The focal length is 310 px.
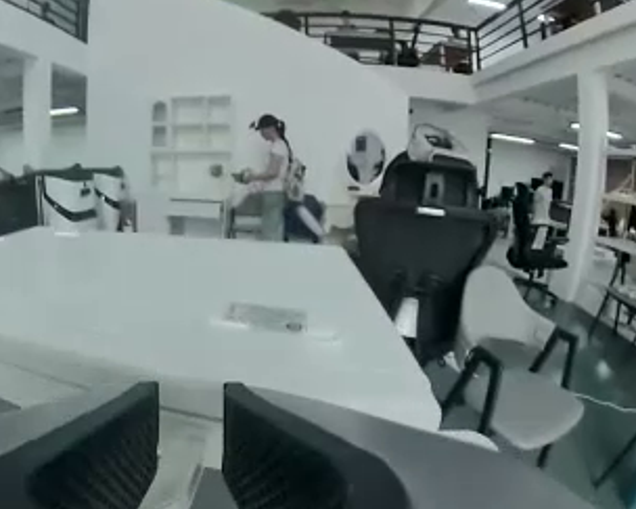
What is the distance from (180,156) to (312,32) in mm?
3125

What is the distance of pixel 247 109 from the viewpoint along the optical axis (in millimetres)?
3197

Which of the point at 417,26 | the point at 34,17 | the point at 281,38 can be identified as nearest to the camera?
the point at 34,17

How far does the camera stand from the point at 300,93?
332.4cm

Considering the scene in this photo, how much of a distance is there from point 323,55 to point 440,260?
3.03 m

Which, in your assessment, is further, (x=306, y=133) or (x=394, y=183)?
(x=306, y=133)

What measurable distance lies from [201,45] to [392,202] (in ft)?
9.93

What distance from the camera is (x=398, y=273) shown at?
1291mm

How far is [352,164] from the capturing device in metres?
3.61

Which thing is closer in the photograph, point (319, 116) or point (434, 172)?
point (434, 172)

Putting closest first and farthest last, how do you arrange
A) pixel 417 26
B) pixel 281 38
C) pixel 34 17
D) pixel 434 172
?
pixel 434 172
pixel 34 17
pixel 281 38
pixel 417 26

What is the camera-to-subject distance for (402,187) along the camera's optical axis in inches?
47.09

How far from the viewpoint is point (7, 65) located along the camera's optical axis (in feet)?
6.68

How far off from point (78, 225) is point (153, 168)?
3.648 feet

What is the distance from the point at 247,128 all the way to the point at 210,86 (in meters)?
0.62

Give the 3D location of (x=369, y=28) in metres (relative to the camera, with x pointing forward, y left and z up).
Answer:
(4.345, -1.000, 3.307)

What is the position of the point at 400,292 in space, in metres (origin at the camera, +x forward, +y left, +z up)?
(1.298, -0.322, -0.144)

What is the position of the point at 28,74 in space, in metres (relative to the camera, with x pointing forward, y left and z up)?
(1.992, 2.802, 1.914)

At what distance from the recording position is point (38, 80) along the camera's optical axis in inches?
81.11

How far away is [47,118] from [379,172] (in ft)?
12.33

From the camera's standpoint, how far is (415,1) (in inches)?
207.65

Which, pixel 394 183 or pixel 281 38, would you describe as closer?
pixel 394 183

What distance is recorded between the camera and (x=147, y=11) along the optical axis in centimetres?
258.8
